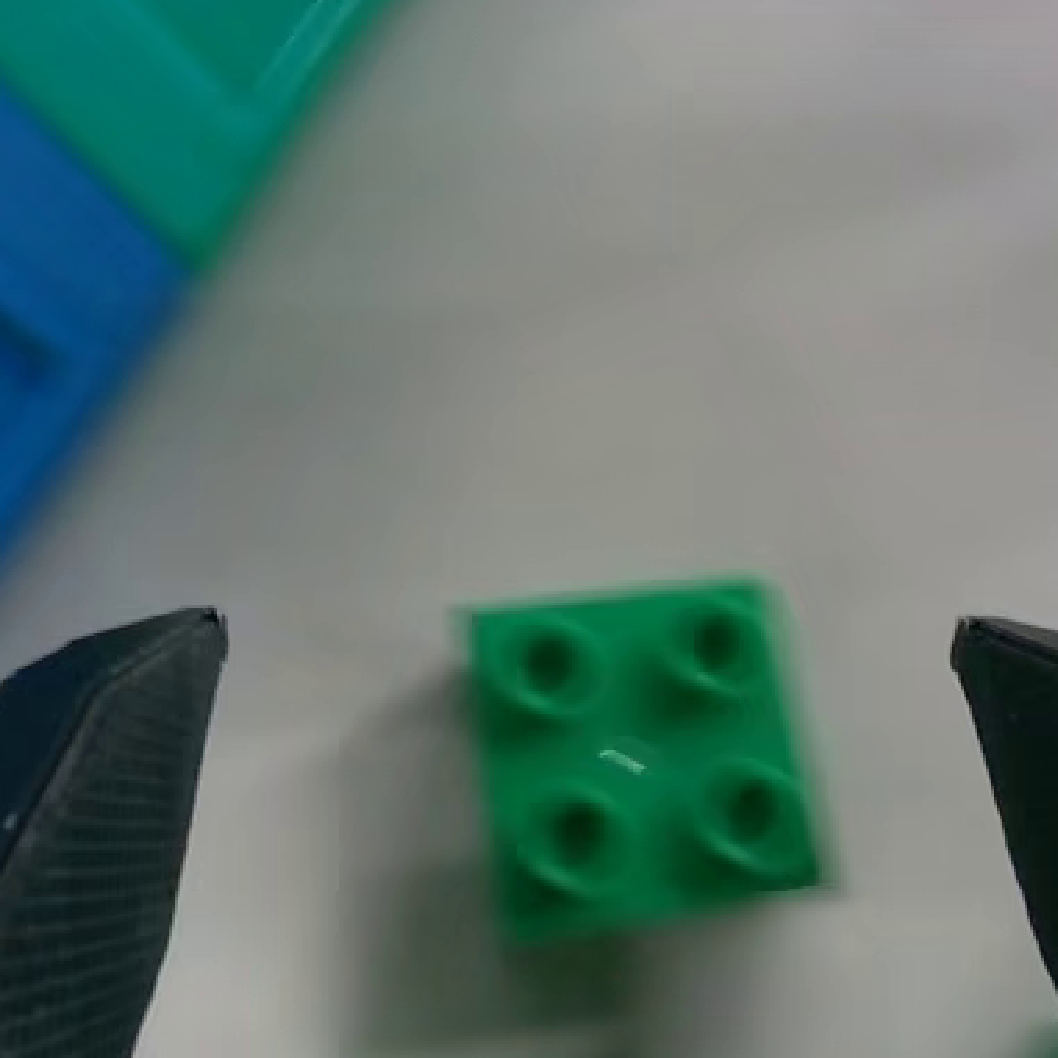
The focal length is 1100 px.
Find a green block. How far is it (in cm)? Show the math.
Location: (648, 756)
Opposite edges: (616, 593), (664, 920)
Apparent size = √((664 − 616)² + (920 − 593)²) = 331 px
True size ≈ 3.2 cm
Distance from the camera = focal length × true size / apparent size = 1100 × 3.2 / 331 = 10.6 cm
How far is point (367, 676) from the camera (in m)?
0.12
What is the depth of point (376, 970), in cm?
11.2
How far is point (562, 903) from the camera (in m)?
0.10
